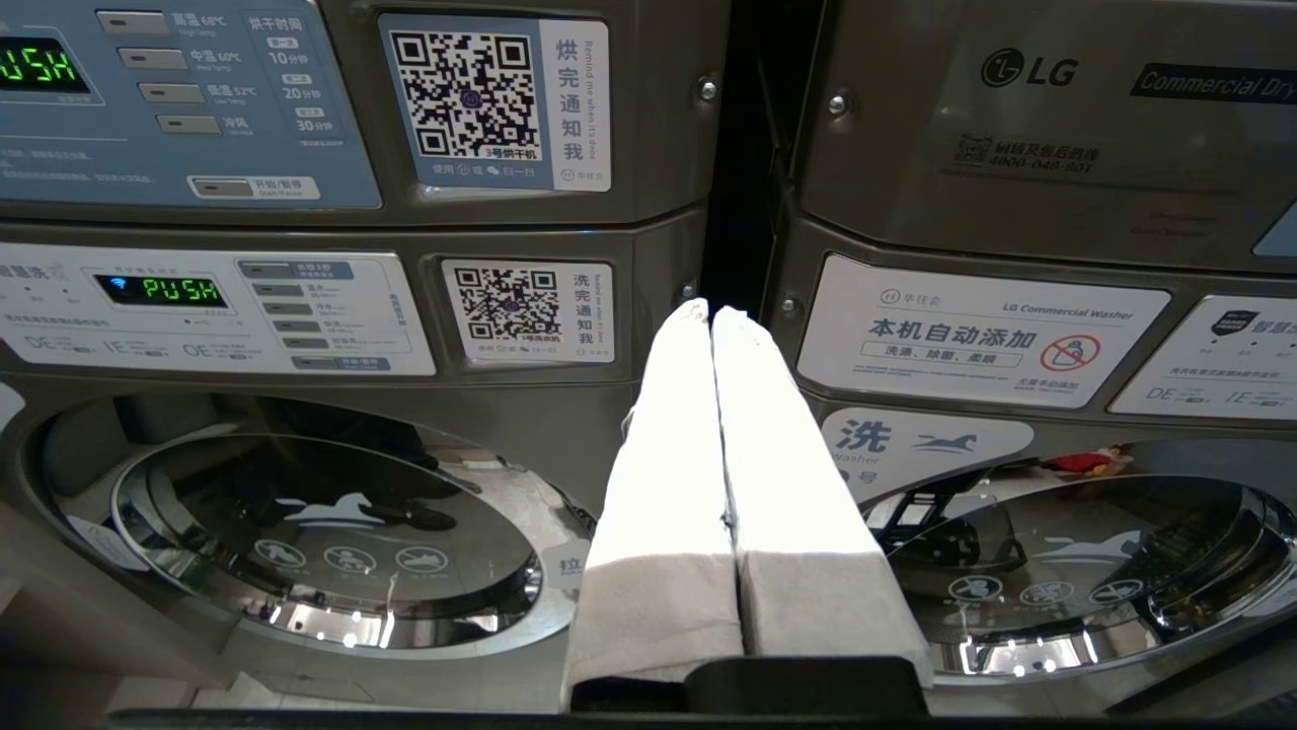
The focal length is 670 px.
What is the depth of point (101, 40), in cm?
28.7
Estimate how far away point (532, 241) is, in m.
0.372
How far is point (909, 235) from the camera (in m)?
0.351
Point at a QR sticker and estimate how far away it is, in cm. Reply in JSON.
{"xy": [527, 310], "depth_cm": 41.4}
